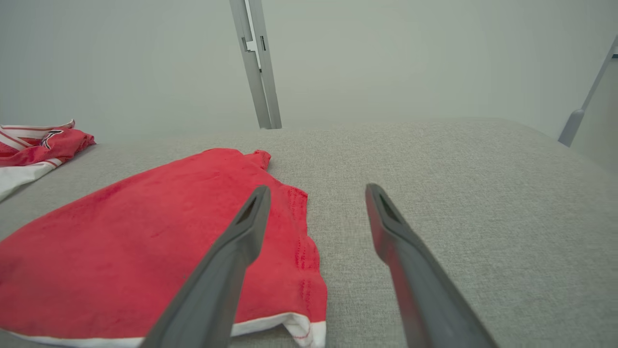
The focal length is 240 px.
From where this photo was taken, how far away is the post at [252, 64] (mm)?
680 millimetres from the camera.
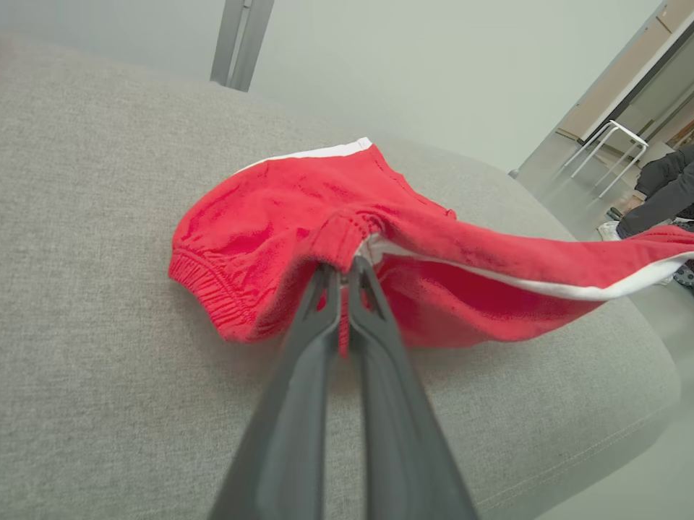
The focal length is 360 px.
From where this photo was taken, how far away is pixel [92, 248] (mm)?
199 millimetres from the camera.
